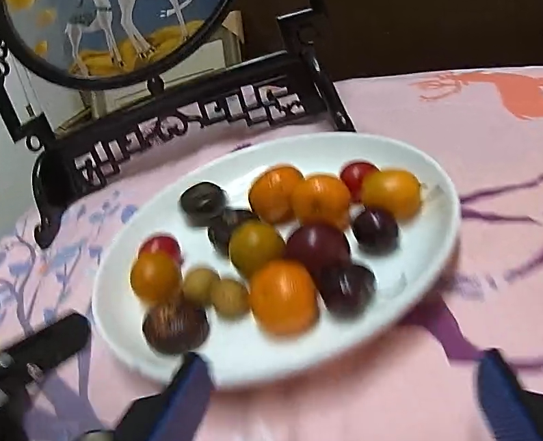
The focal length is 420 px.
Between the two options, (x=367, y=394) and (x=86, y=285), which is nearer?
(x=367, y=394)

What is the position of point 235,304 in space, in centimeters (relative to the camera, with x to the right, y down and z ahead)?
(-2.2, 4.8, 24.2)

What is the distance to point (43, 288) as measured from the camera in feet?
1.247

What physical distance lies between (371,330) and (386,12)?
1025 mm

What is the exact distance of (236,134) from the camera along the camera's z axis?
0.507 metres

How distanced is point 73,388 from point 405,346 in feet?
0.725

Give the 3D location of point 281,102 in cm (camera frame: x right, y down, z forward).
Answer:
(0.9, -13.6, 47.5)

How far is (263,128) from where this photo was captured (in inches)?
19.65

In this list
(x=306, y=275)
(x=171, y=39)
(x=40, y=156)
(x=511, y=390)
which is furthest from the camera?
(x=40, y=156)

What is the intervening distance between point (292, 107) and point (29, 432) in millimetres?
416

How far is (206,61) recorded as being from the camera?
3.903 ft

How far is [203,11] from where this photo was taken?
1.354ft

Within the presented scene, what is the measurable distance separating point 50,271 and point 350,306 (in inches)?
13.14

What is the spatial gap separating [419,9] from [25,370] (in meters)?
1.099

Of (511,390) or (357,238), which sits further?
(357,238)

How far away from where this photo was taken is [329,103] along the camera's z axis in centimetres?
42.6

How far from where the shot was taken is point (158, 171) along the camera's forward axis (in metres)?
0.496

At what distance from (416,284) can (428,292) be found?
46 millimetres

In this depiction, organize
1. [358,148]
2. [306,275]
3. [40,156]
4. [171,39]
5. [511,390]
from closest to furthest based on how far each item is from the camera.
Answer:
1. [511,390]
2. [306,275]
3. [358,148]
4. [171,39]
5. [40,156]

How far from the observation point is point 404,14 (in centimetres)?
95.8

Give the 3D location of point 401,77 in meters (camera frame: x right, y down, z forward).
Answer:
(0.171, -0.198, 0.531)

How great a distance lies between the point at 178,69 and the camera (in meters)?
1.236

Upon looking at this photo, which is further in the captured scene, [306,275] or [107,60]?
[107,60]
